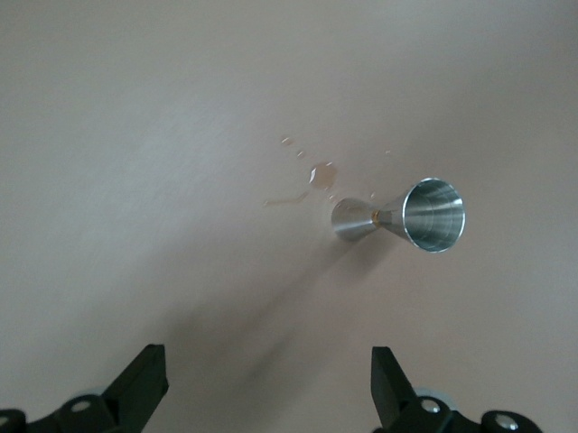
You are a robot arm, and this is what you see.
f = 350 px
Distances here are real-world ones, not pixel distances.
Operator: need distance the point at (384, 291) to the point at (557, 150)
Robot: 28.8 cm
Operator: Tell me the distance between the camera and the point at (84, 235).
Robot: 25.4 cm
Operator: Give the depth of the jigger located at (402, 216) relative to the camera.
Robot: 22.0 cm
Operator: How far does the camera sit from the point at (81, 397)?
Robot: 10.6 cm
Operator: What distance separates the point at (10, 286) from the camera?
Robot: 23.8 cm
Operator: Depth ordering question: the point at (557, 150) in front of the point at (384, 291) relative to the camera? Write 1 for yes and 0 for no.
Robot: 0
